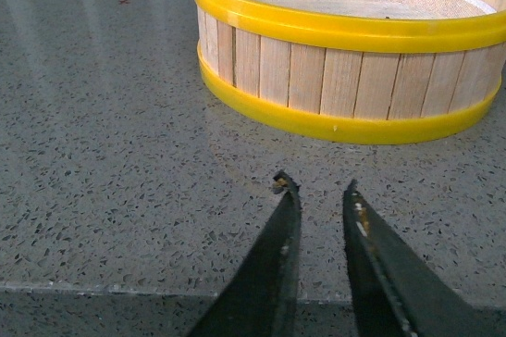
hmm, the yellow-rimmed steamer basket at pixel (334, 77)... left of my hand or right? right
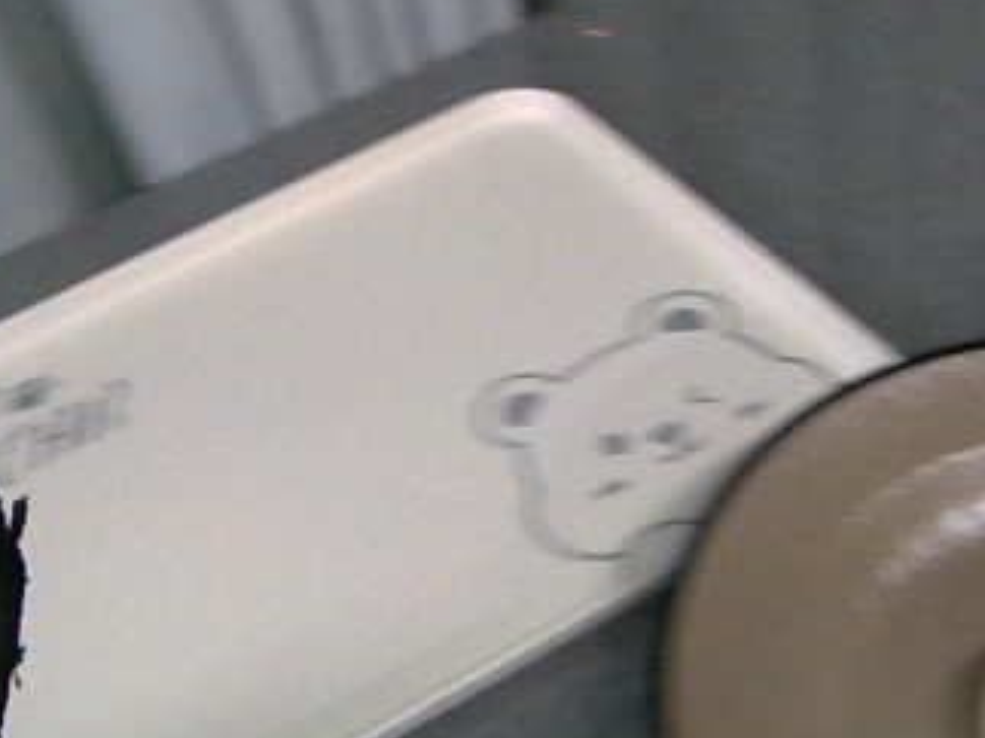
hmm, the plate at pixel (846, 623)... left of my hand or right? right
